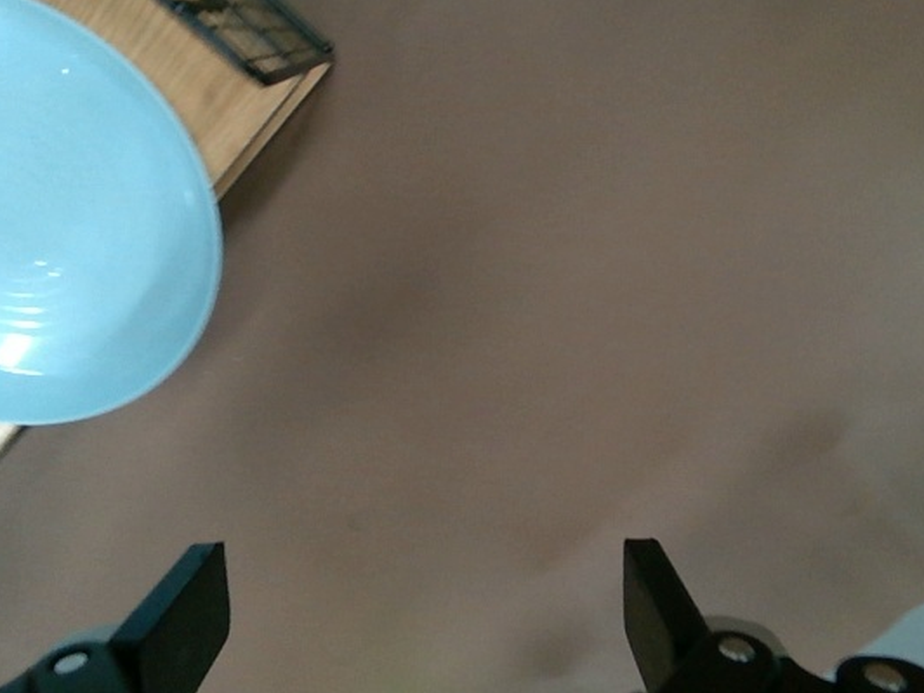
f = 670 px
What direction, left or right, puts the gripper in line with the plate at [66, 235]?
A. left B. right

A

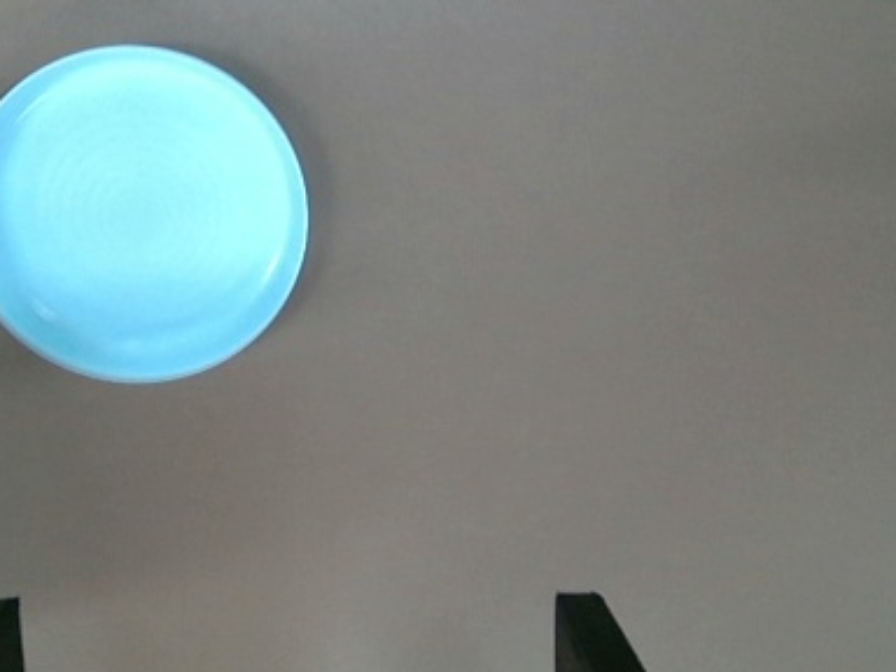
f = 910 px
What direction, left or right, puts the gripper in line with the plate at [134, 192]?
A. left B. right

A

